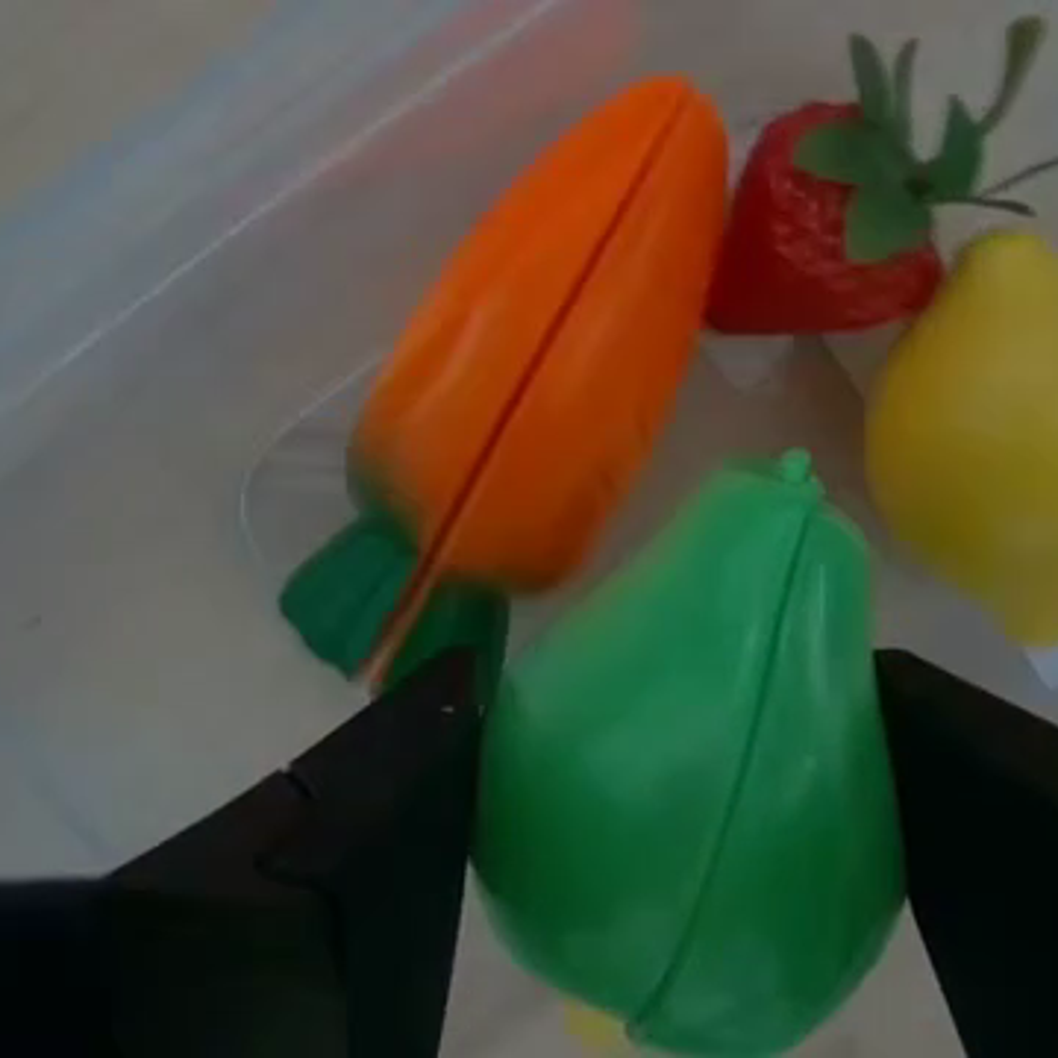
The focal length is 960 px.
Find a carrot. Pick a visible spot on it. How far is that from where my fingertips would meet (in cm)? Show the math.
Where the fingertips would meet: pixel (676, 705), depth ≈ 11.0 cm
Carrot: pixel (527, 339), depth ≈ 11.9 cm
Forward = object depth − fingertip depth = 11.9 − 11.0 = 0.9 cm
Right of the fingertips ≈ -1.8 cm
Down from the fingertips ≈ -4.4 cm
Straight-line distance = √(forward² + right² + down²) = √(0.9² + (-1.8)² + (-4.4)²) = 4.8 cm
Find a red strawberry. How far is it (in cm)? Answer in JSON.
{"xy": [847, 218], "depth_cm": 12.5}
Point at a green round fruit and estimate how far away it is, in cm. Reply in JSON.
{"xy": [686, 768], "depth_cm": 8.9}
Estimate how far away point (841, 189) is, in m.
0.124
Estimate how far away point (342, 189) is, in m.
0.148
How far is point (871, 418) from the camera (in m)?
0.138
